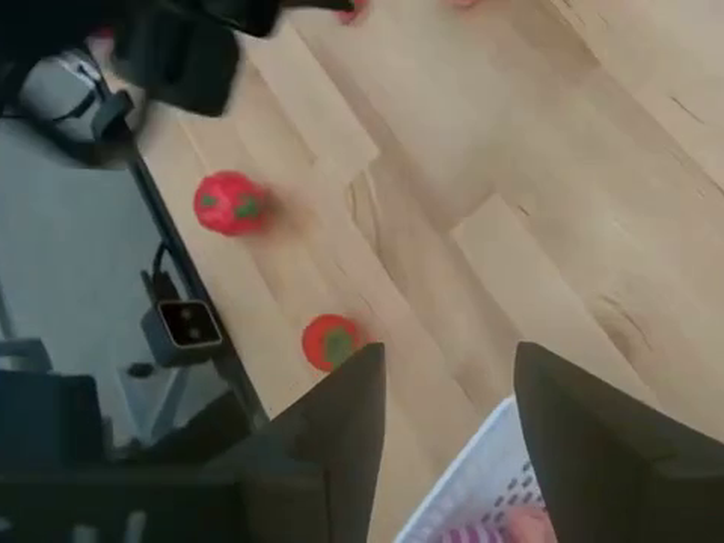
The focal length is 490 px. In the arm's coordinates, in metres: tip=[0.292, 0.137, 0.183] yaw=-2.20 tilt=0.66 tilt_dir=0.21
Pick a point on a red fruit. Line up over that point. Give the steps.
Red fruit: pixel (228, 196)
Where the gripper would land: (601, 327)
Gap right in the picture ≈ -0.247 m
Gap up in the picture ≈ 0.093 m
Picture right, in the arm's axes = (cos(yaw), sin(yaw)) = (cos(-2.20), sin(-2.20)) = (-0.589, -0.808)
Picture up, in the arm's axes = (-sin(yaw), cos(yaw)) = (0.808, -0.589)
Move = gap right × picture right + gap up × picture up = -0.247 × (-0.589, -0.808) + 0.093 × (0.808, -0.589) = (0.221, 0.145) m
Target = tip + move = (0.292, 0.137) + (0.221, 0.145) = (0.513, 0.282) m
Length of the move = √(0.221² + 0.145²) = 0.264 m
Lined up to begin with (within 0.02 m)? 0.264 ≥ 0.02, so no
